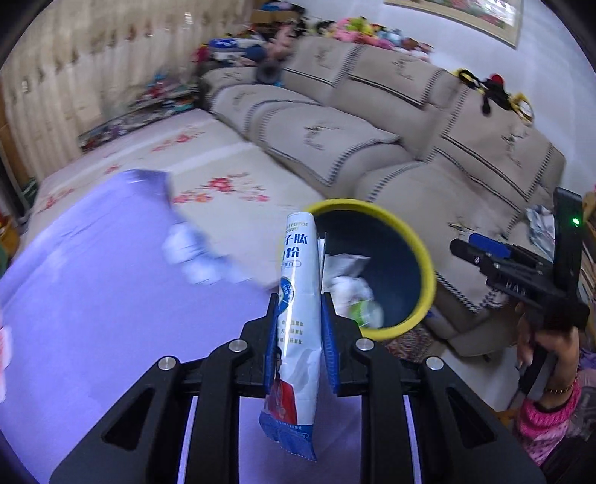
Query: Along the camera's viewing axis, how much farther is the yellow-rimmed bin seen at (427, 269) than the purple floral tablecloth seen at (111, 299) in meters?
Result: 0.145 m
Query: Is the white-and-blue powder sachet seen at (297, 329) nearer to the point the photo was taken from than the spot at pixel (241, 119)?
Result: Yes
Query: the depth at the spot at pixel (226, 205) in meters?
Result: 1.029 m
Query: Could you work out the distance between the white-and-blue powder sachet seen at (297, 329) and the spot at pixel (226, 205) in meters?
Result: 1.012 m
